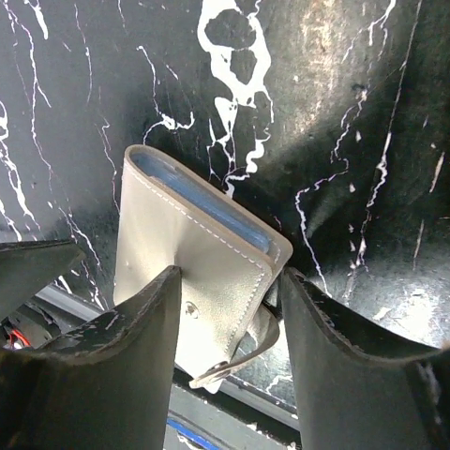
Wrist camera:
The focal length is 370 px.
the card holder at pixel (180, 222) left-right offset from the fingertips - left 2 cm
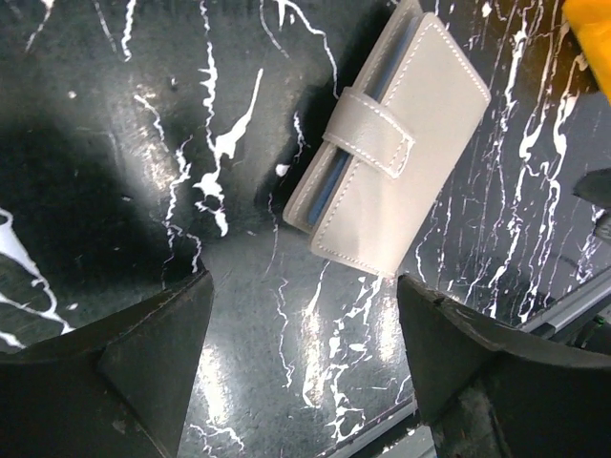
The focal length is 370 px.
the card holder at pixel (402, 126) left-right offset from the fingertips - right 4 cm
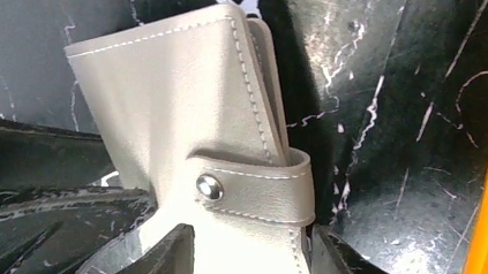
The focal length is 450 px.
the card holder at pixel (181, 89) left-right offset from the fingertips - left 2 cm
